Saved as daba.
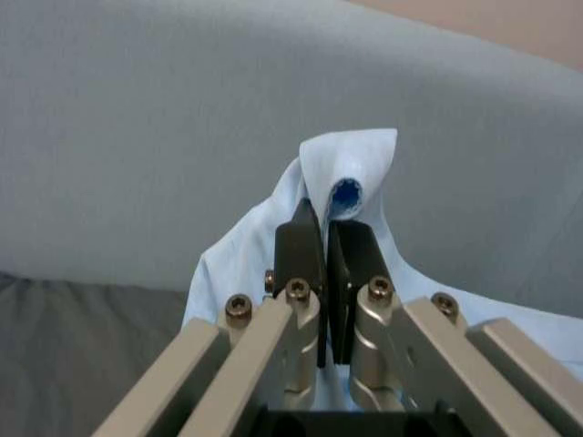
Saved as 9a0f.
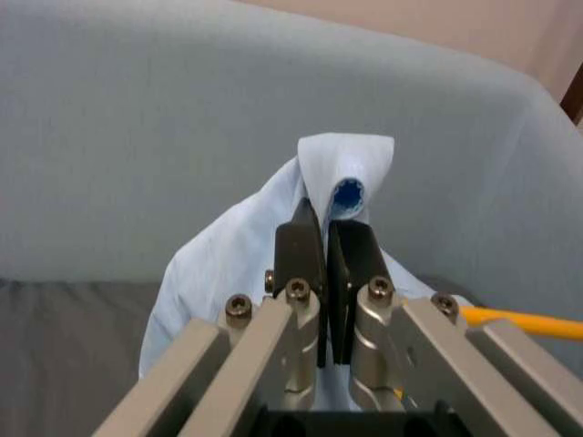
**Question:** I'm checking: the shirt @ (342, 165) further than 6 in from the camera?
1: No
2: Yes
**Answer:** 1

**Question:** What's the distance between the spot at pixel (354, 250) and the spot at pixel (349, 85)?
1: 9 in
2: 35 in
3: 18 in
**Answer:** 3

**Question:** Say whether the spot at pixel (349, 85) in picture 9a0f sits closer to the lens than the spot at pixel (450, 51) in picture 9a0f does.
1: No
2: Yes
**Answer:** 2

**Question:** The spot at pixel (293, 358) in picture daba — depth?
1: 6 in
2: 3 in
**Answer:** 2

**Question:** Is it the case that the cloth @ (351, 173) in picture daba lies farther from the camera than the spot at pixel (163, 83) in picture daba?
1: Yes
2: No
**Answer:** 2

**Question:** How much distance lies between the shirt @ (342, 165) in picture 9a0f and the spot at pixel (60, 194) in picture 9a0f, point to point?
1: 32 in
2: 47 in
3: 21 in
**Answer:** 3

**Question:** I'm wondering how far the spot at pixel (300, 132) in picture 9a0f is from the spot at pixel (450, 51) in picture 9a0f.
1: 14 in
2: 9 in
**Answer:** 1

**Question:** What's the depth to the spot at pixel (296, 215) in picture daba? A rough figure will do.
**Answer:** 5 in

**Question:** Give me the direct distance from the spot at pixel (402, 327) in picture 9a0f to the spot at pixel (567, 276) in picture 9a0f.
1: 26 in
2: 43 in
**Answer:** 1

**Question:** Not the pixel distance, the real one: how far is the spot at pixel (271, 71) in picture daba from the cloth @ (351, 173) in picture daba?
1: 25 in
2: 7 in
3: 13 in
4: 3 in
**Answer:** 3

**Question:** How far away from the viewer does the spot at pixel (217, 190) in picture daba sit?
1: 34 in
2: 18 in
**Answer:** 2

